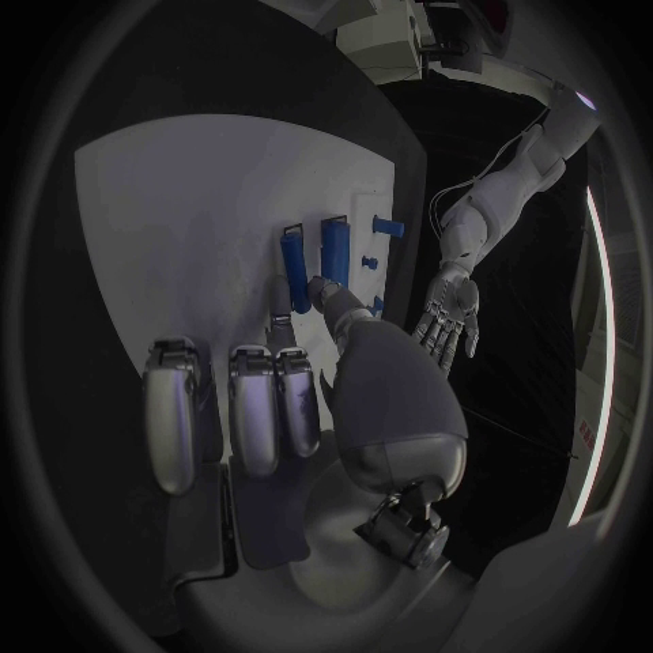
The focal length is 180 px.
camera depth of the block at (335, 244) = 155 millimetres
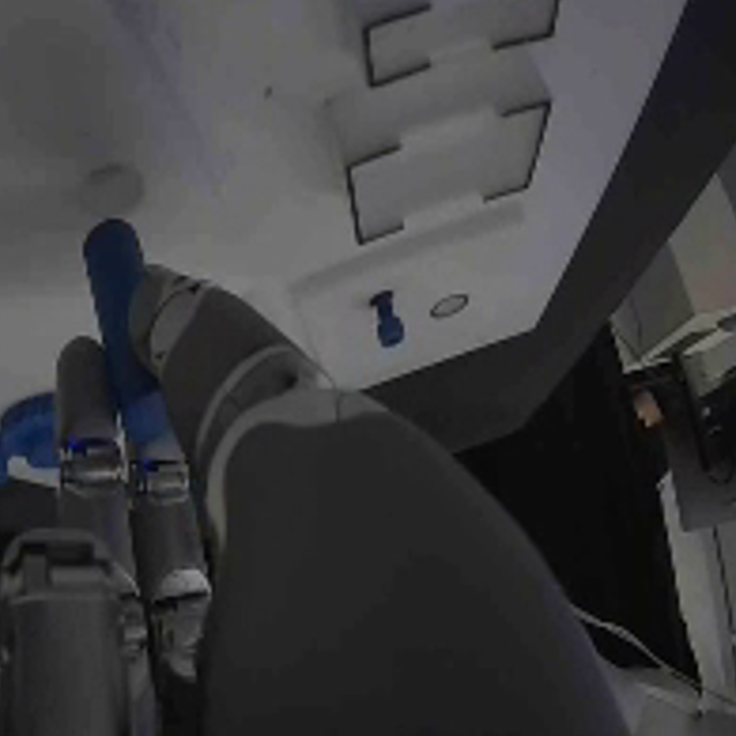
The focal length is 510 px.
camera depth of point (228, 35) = 121 millimetres
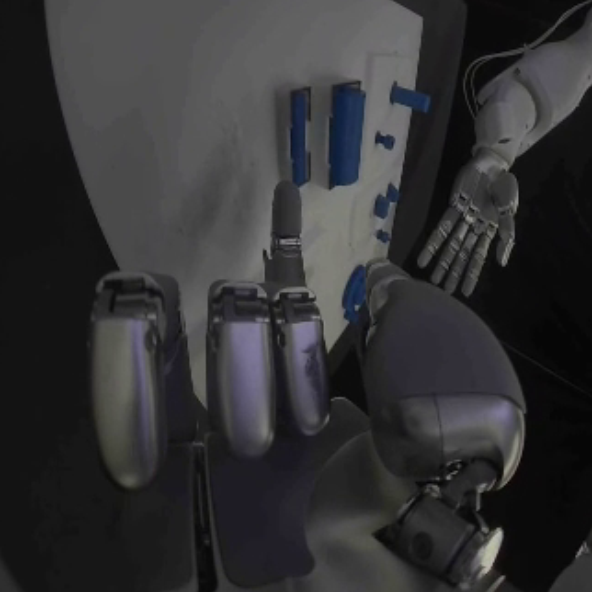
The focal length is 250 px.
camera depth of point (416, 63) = 263 millimetres
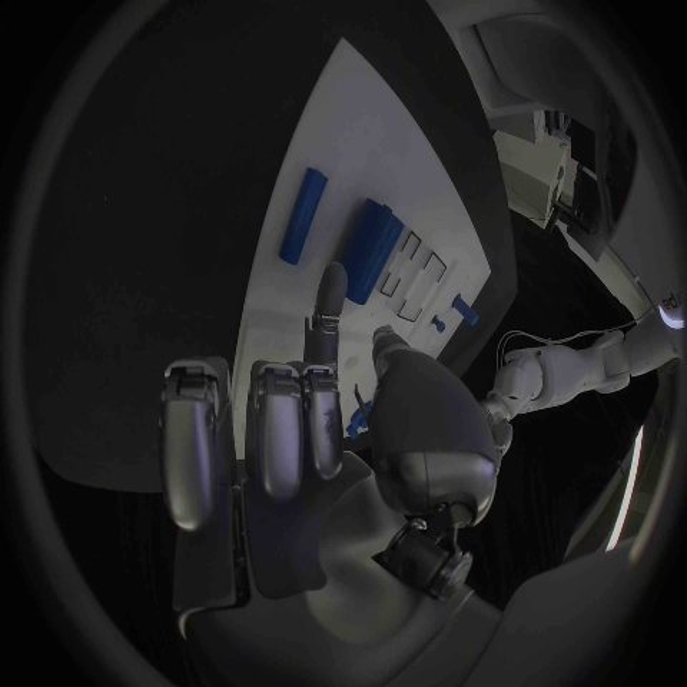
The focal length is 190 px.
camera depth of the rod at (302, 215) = 107 millimetres
